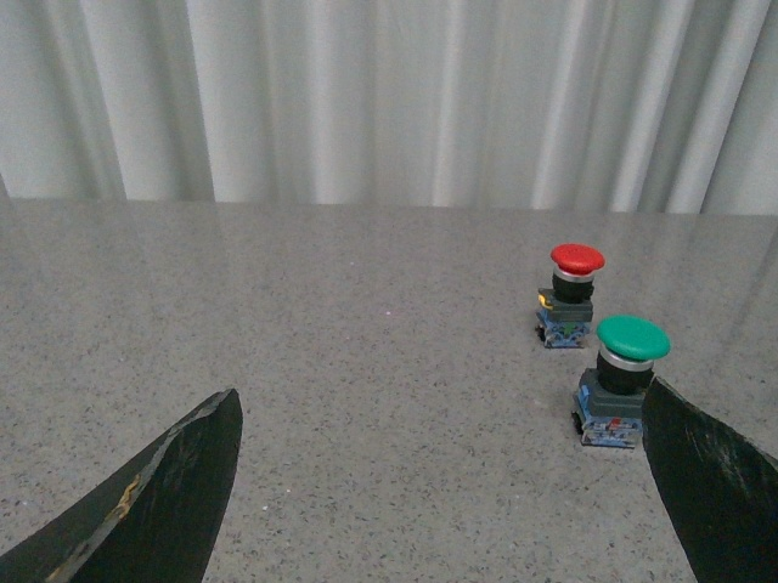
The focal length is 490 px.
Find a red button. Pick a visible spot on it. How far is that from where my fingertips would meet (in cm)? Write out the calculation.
Where the fingertips would meet: at (431, 400), depth ≈ 10.2 cm
Red button: at (576, 260), depth ≈ 34.1 cm
Forward = object depth - fingertip depth = 34.1 - 10.2 = 23.9 cm
Right of the fingertips ≈ 12.4 cm
Down from the fingertips ≈ -4.8 cm
Straight-line distance = √(forward² + right² + down²) = √(23.9² + 12.4² + (-4.8)²) = 27.3 cm
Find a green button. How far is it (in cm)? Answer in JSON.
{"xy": [636, 339], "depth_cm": 25.4}
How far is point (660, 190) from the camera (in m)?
0.666
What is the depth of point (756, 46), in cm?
56.1
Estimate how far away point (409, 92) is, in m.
0.610
